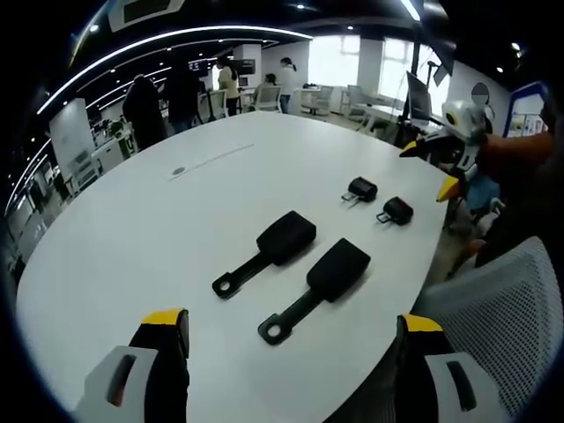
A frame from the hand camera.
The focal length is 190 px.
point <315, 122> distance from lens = 752 mm.
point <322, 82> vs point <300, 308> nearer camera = Point <300, 308>.
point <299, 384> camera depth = 140 mm.
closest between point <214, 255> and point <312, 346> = Point <312, 346>.
